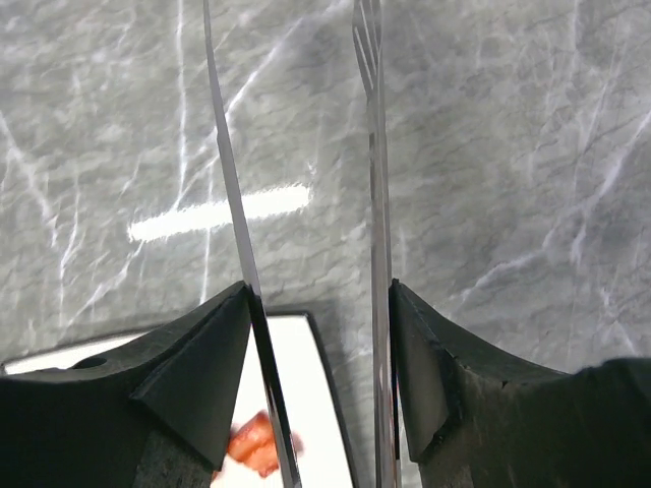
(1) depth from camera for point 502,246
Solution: The depth is 225mm.
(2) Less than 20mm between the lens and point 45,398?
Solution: No.
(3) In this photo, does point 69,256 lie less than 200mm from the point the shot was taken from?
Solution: No.
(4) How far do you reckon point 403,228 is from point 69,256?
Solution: Somewhere around 227mm.
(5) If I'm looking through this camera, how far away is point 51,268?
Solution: Depth: 277mm.
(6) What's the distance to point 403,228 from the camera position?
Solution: Roughly 233mm.
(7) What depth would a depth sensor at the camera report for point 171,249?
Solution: Its depth is about 259mm.
